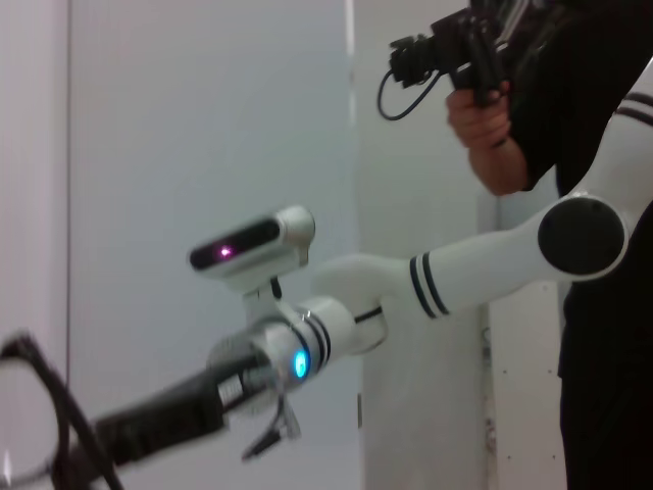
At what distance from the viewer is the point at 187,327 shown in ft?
2.691

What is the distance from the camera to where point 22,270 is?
2.405ft

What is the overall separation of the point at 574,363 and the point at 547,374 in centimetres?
83.3

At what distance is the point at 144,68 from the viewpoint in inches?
33.93

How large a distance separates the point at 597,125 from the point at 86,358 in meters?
0.844

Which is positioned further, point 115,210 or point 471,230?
point 471,230

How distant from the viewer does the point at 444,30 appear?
0.725 m

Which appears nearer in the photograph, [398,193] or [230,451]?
[230,451]

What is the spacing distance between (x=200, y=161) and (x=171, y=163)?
39mm

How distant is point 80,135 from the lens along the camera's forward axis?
85.5 centimetres

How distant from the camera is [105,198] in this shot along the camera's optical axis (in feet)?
2.767

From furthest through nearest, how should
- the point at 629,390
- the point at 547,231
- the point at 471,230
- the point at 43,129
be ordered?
1. the point at 471,230
2. the point at 629,390
3. the point at 43,129
4. the point at 547,231

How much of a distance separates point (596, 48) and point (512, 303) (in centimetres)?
94.8

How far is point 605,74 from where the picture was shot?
3.282 feet

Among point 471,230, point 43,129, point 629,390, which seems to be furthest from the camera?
point 471,230

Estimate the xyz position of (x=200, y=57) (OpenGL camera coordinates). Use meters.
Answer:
(-0.164, 0.262, -0.860)

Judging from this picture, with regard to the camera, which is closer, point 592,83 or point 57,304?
point 57,304

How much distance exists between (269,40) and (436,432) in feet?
4.181

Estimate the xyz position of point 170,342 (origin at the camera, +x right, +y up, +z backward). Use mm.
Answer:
(-195, -125, -819)

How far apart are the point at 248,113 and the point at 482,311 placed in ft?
3.995

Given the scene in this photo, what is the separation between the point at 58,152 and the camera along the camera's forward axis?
832 mm

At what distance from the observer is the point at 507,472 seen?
1.771 m

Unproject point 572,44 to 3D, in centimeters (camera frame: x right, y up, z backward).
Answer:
(41.6, 33.4, -103.1)
